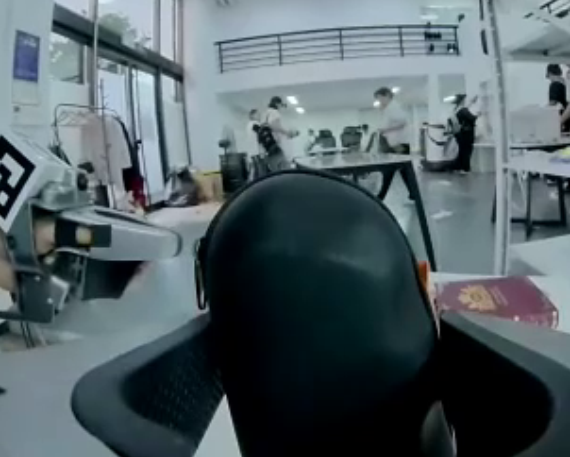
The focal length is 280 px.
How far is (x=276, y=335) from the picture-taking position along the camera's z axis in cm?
10.1

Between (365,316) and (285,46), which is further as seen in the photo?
(285,46)

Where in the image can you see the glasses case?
[321, 393]

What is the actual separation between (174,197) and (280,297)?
4892 mm

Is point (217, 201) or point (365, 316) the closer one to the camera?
point (365, 316)

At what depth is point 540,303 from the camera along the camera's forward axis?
418 millimetres

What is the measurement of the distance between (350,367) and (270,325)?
31mm

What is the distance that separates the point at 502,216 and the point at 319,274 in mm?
1127

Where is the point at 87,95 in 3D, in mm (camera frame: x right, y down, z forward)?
(-2433, -1448, 2930)

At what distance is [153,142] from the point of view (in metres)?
4.497

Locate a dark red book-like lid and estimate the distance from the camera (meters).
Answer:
(497, 297), 0.483 meters

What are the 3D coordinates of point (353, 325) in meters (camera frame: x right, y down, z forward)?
(0.022, 0.034, 0.095)

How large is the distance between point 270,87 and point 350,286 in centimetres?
627.1

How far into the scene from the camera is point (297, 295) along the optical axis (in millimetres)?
97

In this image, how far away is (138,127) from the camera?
407.7 centimetres

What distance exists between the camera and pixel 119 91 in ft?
11.752

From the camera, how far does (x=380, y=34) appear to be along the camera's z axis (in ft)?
16.797

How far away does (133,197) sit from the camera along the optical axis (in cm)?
334.9
